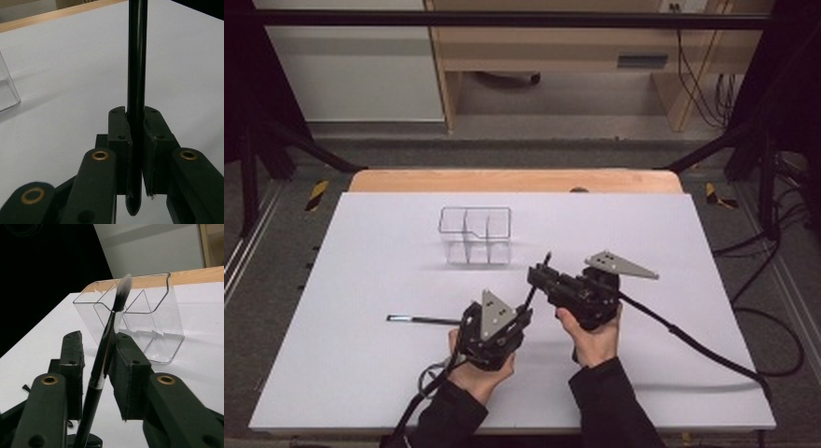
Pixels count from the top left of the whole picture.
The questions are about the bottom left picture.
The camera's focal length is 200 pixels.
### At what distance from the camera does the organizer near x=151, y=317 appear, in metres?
Looks like 0.235 metres.

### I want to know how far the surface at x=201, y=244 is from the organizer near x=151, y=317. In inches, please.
That's roughly 52.6 inches.

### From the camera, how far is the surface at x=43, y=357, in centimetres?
The camera is 40.3 centimetres from the surface at x=43, y=357.

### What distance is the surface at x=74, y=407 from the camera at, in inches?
3.2 inches.

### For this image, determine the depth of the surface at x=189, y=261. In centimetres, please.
Depth: 144.1 centimetres.

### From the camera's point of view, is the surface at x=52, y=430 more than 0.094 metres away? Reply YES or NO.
NO

